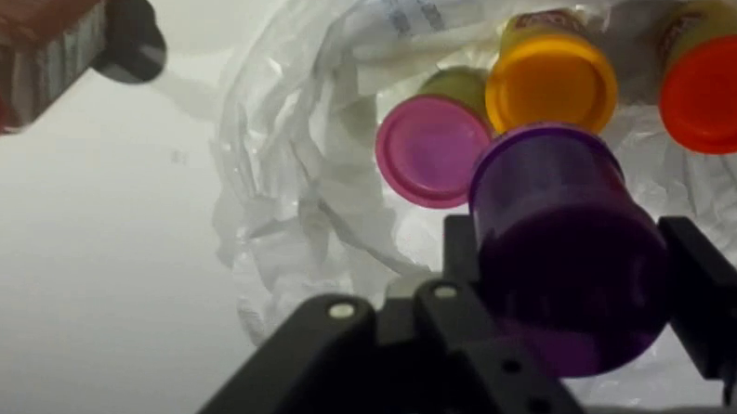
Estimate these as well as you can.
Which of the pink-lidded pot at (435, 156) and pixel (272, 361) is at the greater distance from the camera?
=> pink-lidded pot at (435, 156)
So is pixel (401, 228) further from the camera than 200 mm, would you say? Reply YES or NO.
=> YES
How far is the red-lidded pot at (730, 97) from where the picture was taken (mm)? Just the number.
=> 245
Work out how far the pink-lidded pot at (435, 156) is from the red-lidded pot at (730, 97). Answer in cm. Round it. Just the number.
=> 12
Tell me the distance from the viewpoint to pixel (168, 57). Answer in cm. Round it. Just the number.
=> 34
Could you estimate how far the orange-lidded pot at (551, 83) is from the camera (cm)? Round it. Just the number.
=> 25
